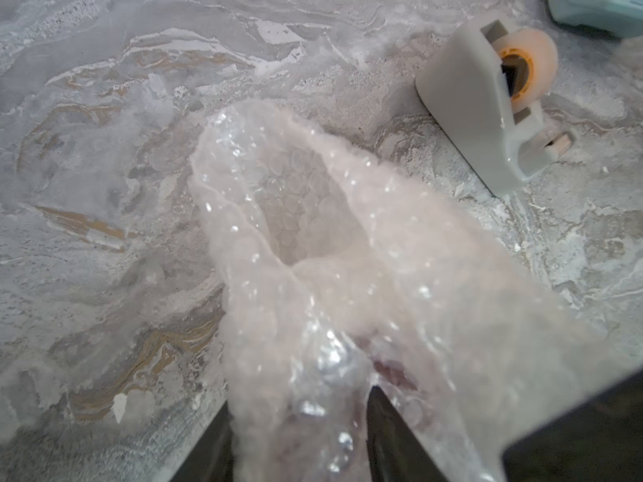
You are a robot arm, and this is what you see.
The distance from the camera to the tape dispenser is 19.2 cm.
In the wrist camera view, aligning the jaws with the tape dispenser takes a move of 12.2 cm to the right and 8.2 cm up.
